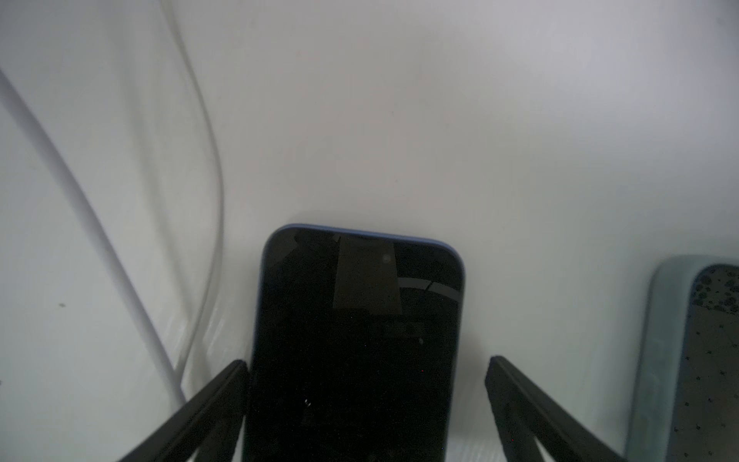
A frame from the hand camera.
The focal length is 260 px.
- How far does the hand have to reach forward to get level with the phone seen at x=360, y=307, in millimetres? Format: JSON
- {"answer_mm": 8}
